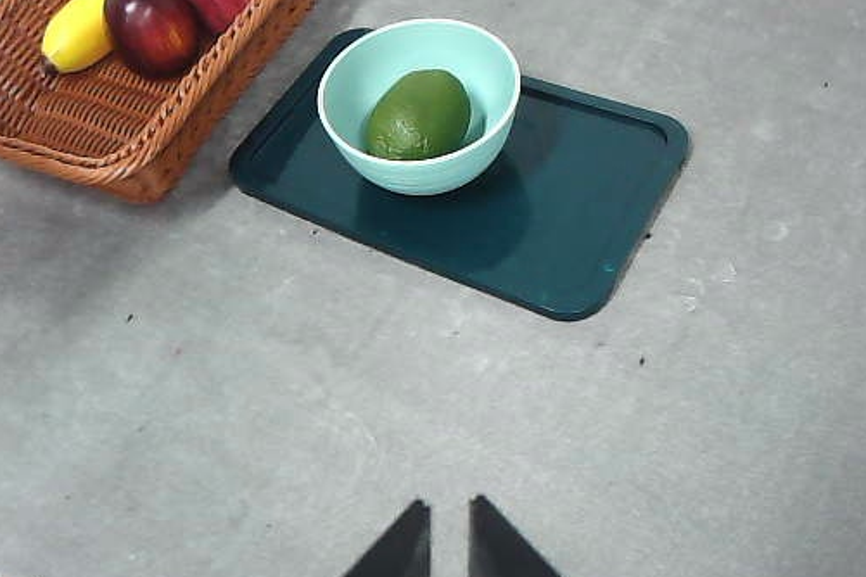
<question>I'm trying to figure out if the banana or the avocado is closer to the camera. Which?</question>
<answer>The avocado</answer>
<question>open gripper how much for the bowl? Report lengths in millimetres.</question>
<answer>117 millimeters</answer>
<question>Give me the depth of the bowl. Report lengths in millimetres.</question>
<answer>484 millimeters</answer>
